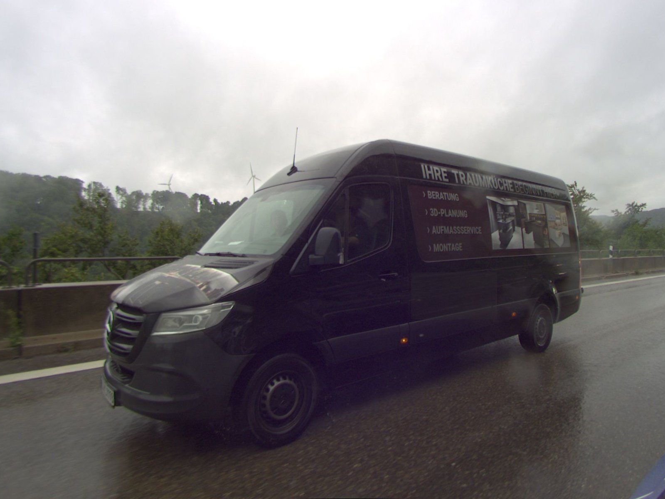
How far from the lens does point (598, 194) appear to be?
35.6 meters

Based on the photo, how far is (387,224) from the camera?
4.00m

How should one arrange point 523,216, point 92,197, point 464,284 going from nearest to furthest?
1. point 464,284
2. point 523,216
3. point 92,197

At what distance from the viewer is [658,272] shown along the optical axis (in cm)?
2127

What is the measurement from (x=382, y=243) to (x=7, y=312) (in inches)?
214

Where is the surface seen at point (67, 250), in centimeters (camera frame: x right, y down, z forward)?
(-779, 2, 1252)

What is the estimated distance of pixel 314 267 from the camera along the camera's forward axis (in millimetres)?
3470

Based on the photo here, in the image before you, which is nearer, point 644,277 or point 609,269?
point 644,277

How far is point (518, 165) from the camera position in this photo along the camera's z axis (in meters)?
5.39

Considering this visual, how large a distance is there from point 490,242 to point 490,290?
22.2 inches

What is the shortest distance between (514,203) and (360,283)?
291 cm

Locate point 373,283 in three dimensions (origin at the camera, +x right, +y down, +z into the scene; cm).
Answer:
(36, 29, 364)

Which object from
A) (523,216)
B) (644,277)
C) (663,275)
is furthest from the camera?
(663,275)

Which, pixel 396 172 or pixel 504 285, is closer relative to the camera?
pixel 396 172

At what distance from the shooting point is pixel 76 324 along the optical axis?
655cm

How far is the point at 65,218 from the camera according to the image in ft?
42.5

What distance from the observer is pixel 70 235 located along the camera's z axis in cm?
1254

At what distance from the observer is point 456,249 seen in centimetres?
447

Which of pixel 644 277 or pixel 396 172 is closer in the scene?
pixel 396 172

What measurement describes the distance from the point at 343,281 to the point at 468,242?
2.02 meters

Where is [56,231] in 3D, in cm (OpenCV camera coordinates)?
(-848, -54, 1312)

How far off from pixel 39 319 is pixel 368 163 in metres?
5.46

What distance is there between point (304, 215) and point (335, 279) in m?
1.68
